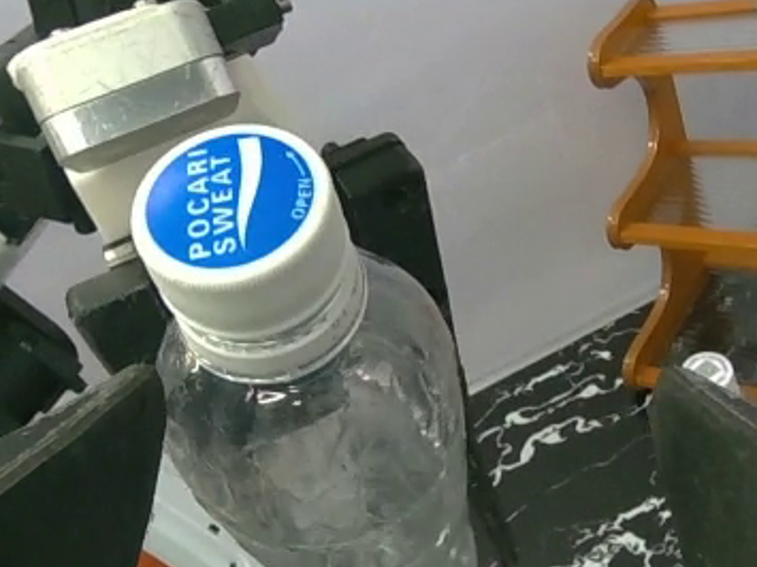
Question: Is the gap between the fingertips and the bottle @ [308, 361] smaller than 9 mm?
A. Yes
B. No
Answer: B.

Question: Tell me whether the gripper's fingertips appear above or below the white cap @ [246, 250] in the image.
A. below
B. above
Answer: A.

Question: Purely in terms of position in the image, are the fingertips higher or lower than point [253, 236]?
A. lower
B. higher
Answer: A.

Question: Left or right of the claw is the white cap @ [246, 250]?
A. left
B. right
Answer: A.

